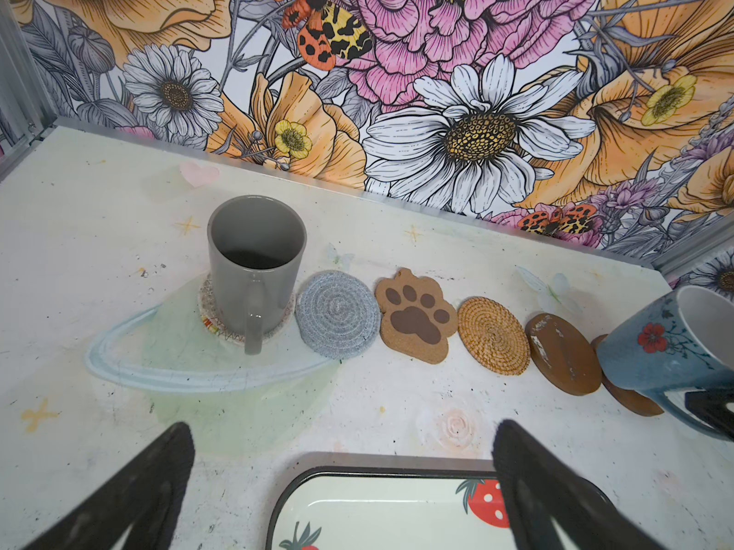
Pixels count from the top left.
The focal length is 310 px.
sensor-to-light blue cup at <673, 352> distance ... 0.300 meters
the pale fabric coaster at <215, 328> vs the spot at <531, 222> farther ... the spot at <531, 222>
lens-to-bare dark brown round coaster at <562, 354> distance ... 0.453 meters
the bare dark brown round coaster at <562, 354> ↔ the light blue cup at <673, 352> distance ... 0.158 meters
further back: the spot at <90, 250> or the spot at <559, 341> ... the spot at <559, 341>
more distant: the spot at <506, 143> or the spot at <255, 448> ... the spot at <506, 143>
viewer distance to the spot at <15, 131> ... 0.390 meters
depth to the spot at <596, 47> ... 0.405 meters
